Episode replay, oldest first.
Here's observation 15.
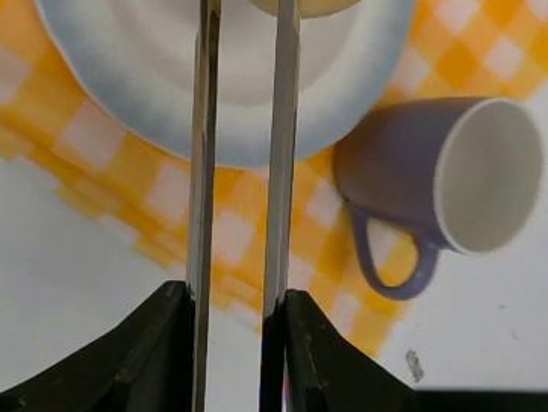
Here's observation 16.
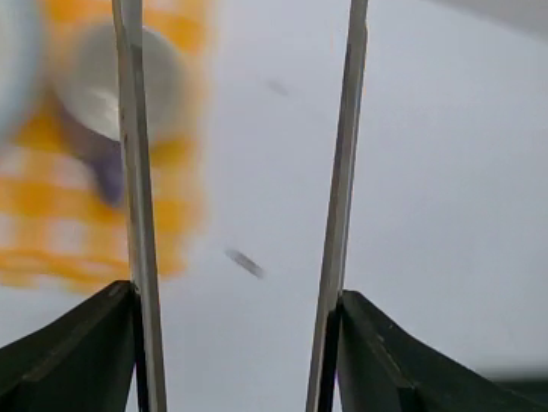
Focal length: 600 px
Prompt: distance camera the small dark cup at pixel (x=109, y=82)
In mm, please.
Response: I'd estimate 393 millimetres.

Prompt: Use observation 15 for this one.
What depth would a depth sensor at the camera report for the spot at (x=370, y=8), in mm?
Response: About 332 millimetres.

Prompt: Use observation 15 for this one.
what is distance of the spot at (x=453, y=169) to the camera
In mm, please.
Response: Close to 339 millimetres.

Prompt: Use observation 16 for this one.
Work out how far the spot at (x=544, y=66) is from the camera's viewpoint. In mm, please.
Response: I'd estimate 757 millimetres.

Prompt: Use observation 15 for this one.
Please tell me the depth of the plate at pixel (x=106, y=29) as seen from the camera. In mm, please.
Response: 260 millimetres, roughly.

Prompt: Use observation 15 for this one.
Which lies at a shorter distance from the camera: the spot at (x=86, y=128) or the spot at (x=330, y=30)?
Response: That would be the spot at (x=86, y=128).

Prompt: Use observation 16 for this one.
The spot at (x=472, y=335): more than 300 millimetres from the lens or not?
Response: Yes.

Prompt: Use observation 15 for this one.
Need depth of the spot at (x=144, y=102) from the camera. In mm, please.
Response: 272 millimetres or so.

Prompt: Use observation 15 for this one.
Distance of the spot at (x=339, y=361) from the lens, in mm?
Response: Estimated at 93 millimetres.

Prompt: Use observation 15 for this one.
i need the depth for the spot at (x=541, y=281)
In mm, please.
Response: It's 513 millimetres away.

